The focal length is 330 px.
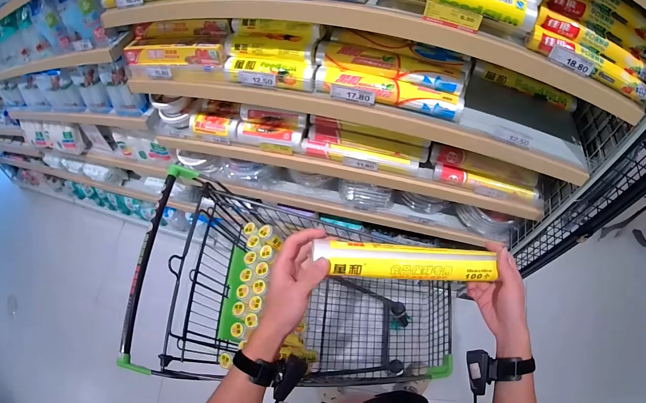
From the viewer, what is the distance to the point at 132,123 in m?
0.958

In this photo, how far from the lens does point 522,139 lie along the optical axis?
584 millimetres

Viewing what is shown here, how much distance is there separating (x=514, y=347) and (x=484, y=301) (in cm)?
9.9

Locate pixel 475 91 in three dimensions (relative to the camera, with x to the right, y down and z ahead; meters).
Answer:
(0.406, -0.313, 0.794)

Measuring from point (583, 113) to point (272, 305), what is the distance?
88.8 centimetres

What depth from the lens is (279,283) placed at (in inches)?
16.57

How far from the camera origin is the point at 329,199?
3.580 ft

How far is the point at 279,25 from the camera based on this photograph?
611 mm

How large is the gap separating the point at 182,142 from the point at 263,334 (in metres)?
0.798

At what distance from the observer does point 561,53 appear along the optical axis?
406 mm

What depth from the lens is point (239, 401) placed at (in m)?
0.362

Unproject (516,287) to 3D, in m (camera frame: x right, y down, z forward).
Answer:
(0.277, 0.125, 0.401)

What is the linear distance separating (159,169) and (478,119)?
1191 millimetres

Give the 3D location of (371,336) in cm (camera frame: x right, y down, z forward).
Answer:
(16.0, 47.5, 107.0)

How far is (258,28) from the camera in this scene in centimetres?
62.2

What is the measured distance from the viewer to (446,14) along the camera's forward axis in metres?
0.436

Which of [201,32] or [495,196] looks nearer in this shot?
[201,32]

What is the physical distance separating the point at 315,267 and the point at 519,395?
13.36 inches

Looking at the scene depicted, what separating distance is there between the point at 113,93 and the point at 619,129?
4.654 ft
